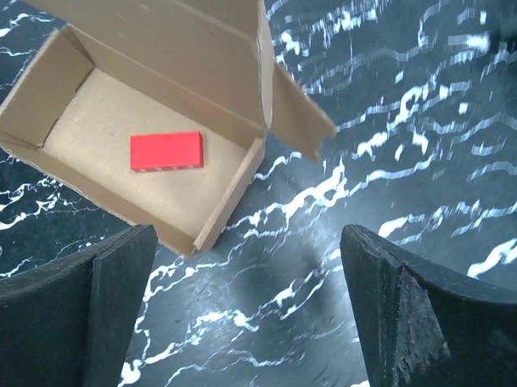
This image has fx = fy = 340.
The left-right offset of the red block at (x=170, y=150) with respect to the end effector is 6.6 centimetres left.
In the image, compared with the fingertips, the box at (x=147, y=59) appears higher.
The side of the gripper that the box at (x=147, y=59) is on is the left.
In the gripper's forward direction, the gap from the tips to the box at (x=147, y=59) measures 13.7 centimetres.
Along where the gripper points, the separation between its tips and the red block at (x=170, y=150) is 12.0 centimetres.
